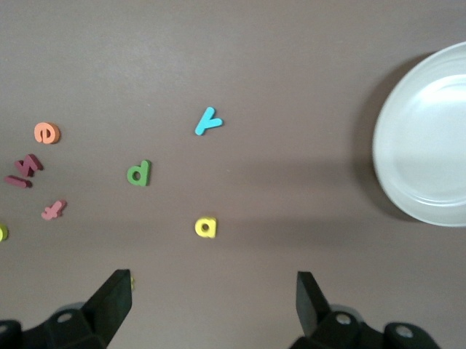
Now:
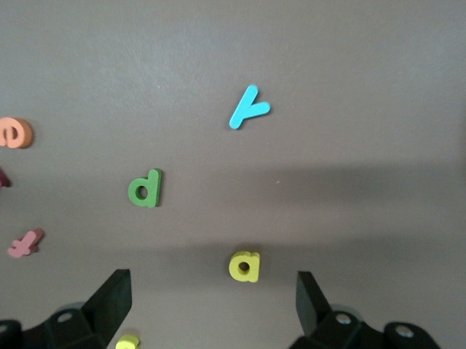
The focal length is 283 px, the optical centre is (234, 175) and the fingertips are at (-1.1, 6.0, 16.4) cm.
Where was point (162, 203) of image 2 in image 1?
[150, 184]
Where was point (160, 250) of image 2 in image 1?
[149, 216]
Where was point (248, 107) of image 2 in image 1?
[208, 121]
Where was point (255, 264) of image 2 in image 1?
[213, 225]
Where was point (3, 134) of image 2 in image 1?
[40, 133]
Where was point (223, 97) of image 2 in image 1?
[190, 114]
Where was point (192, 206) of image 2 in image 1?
[171, 185]
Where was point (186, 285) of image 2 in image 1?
[166, 239]
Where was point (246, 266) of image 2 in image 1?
[207, 226]
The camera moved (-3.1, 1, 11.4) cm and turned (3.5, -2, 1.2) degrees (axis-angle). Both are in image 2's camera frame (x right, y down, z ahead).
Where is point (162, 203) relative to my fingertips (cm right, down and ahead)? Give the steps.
Same point in image 1: (150, 184)
Lens distortion: small
Without the rotation = (150, 184) rotated by (-3.5, 2, -1.2) degrees = (161, 203)
Disparity in x = 161 - 162 = -1 px, too small to triangulate
Depth ≈ 23.8 cm
Right of the camera ≈ -6.2 cm
Down from the camera ≈ 2.4 cm
From the fingertips = (right, down, depth) - fingertips = (-6.2, 2.4, 23.8) - (-1.1, 6.0, 16.4) = (-5.1, -3.6, 7.4) cm
If I closed now, would that point be between the fingertips? no
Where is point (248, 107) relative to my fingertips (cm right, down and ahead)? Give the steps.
Same point in image 1: (208, 121)
Lens distortion: small
Without the rotation = (208, 121) rotated by (-3.5, 2, -1.2) degrees = (217, 139)
Disparity in y = 139 - 107 = 32 px
Pixels from centre = 139 - 175 = -36 px
Depth = (focal length × move down - pixels from centre × move ahead) / disparity = (283 × 1 - (-36) × 11.4) / 32 = (283 - (-410.4)) / 32 = 693.4 / 32 = 21.7 cm
Right of the camera = (x - centre x) × depth / focal length = (248 - 234) × 21.7 / 283 = 1.1 cm
Down from the camera = (y - centre y) × depth / focal length = (107 - 175) × 21.7 / 283 = -5.2 cm
From the fingertips = (right, down, depth) - fingertips = (1.1, -5.2, 21.7) - (-1.1, 6.0, 16.4) = (2.2, -11.2, 5.3) cm
If I closed now, would that point be between the fingertips? no
